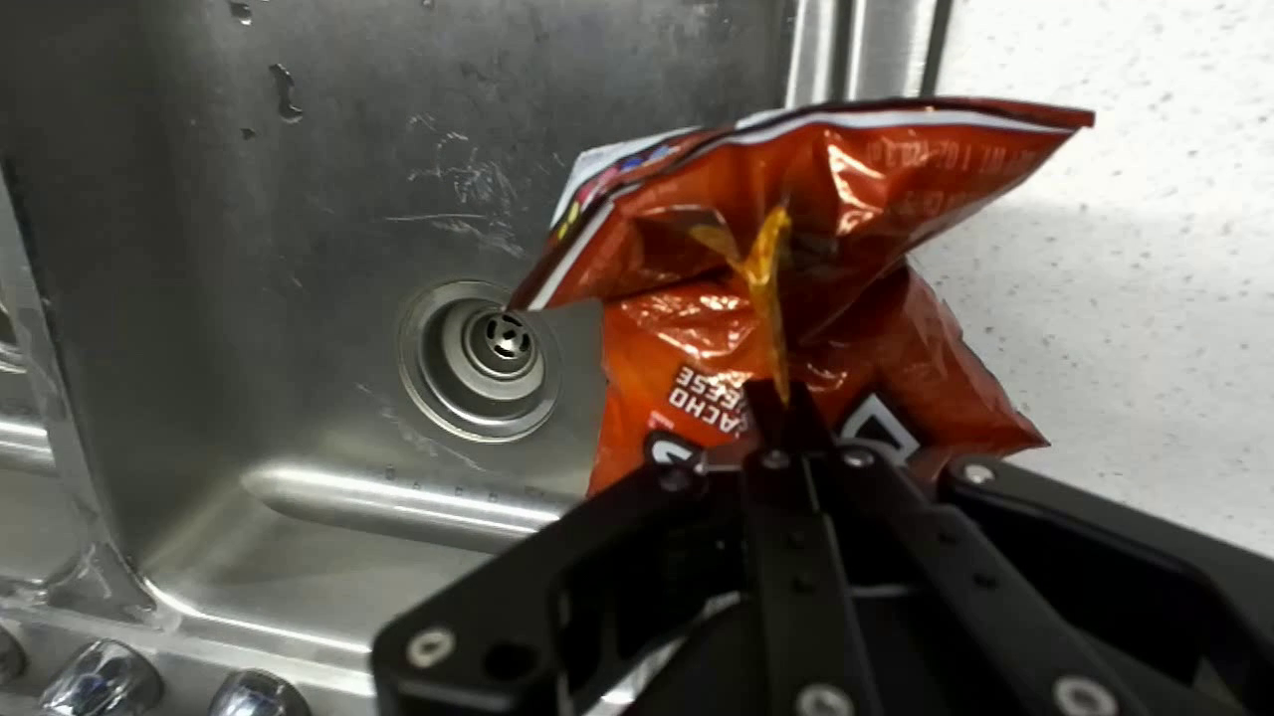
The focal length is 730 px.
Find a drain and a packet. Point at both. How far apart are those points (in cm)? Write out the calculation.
Drain: at (475, 349), depth ≈ 51.9 cm
Packet: at (741, 227), depth ≈ 14.5 cm
Difference in the image plane ≈ 14.2 cm
Depth difference = 51.9 − 14.5 = 37.4 cm
Distance = √(difference in the image plane² + depth difference²) = √(14.2² + 37.4²) = 40.0 cm
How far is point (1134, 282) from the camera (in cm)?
26.6
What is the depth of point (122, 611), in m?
0.453
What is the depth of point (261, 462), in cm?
51.4
